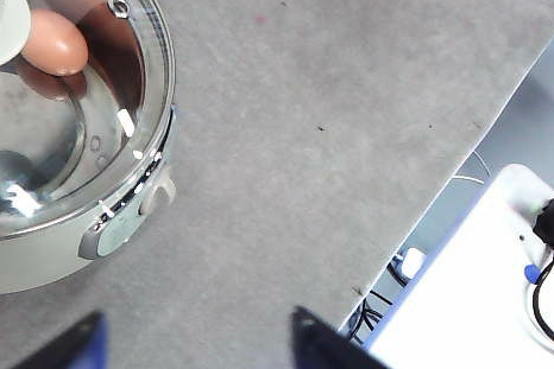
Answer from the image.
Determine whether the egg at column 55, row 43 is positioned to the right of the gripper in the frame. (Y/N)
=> N.
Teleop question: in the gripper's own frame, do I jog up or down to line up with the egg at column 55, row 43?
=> To aim directly at the egg at column 55, row 43, the end effector must shift, in its own frame, up.
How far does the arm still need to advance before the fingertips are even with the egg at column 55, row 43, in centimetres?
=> The gripper's remaining advance to be level with the egg at column 55, row 43 is 30.5 centimetres.
